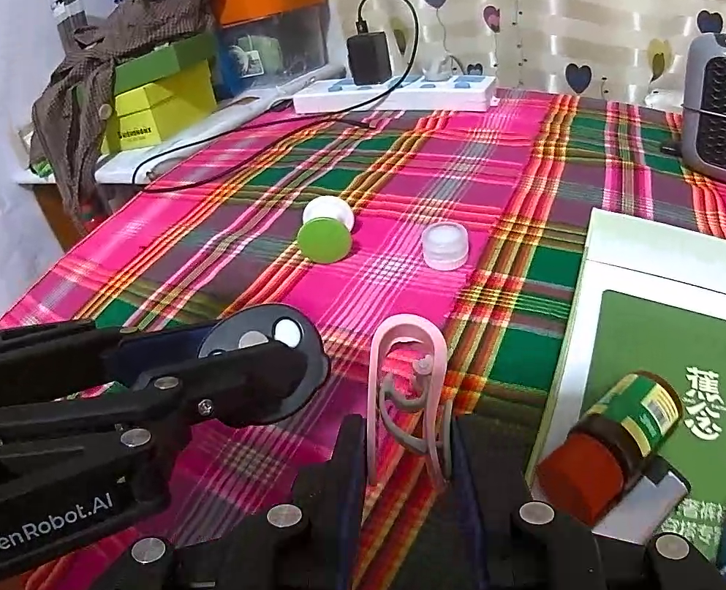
distance camera to the green label at pixel x=637, y=411 (mm): 130
depth of the spot at x=343, y=269 (mm): 277
depth to the disc at pixel x=311, y=368 (mm): 155
depth to the spot at x=458, y=58 (mm): 679
